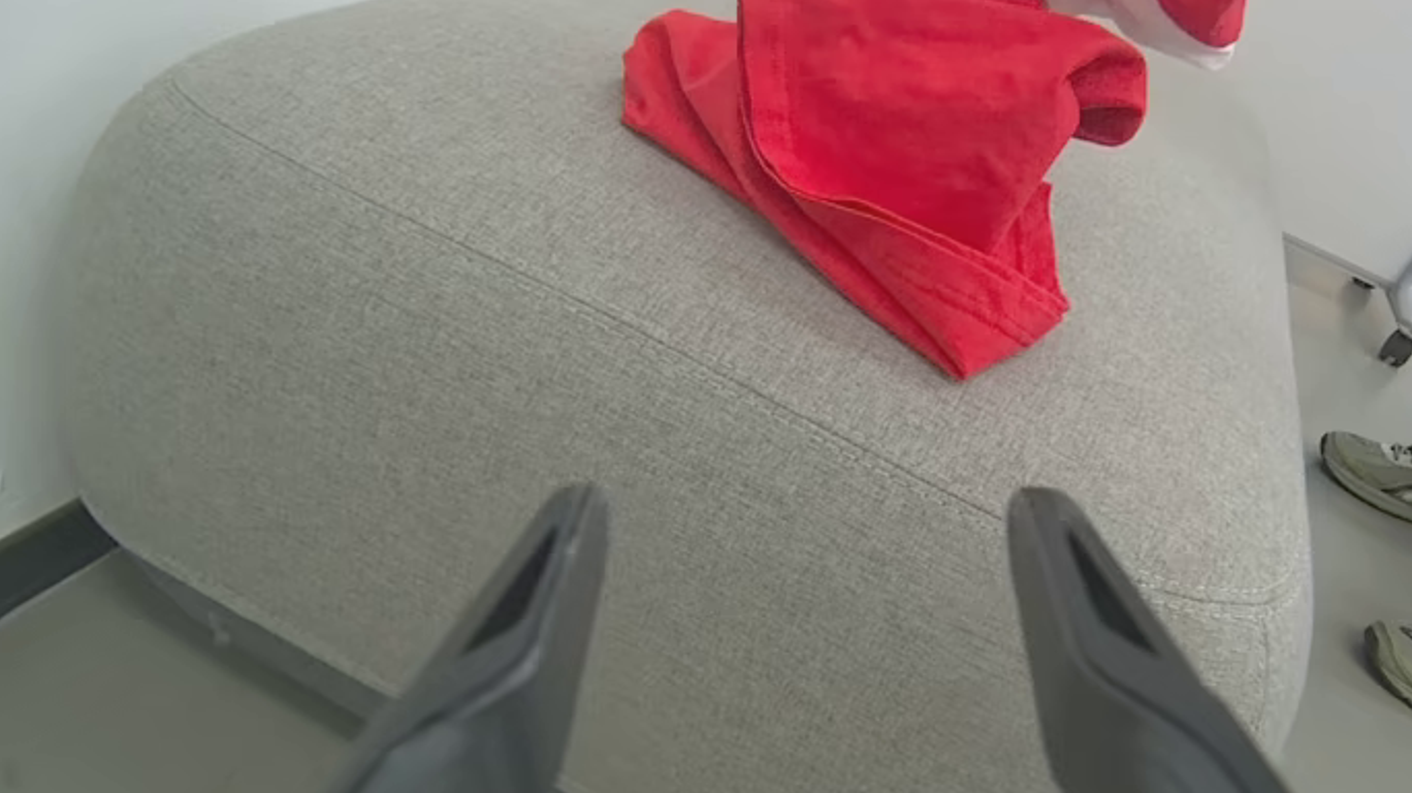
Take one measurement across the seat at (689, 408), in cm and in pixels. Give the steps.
Actual span ~ 53.4 cm
Edges: (80, 178), (1310, 644)
Span in pixels = sqrt((1310 - 80)**2 + (644 - 178)**2) = 1315 px
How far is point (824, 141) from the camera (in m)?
0.396
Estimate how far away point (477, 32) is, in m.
0.468
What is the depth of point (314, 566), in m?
0.433
